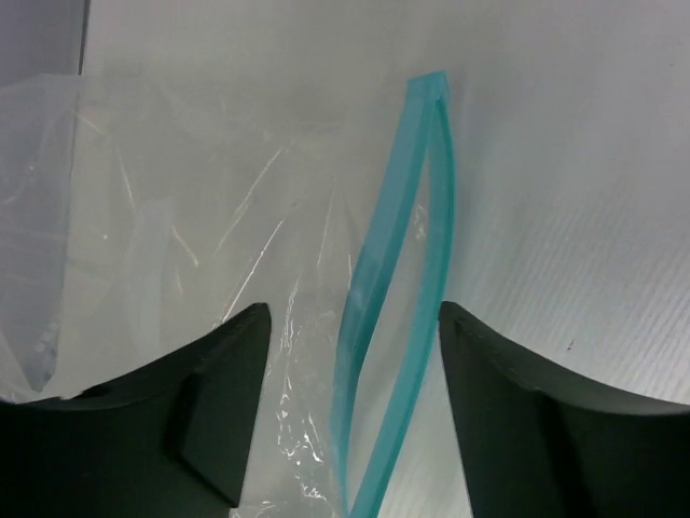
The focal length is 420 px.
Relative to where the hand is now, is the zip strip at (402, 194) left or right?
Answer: Right.
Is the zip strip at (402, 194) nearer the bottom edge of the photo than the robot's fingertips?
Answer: No.
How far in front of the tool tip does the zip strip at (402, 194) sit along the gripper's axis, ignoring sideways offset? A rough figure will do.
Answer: 9 cm.
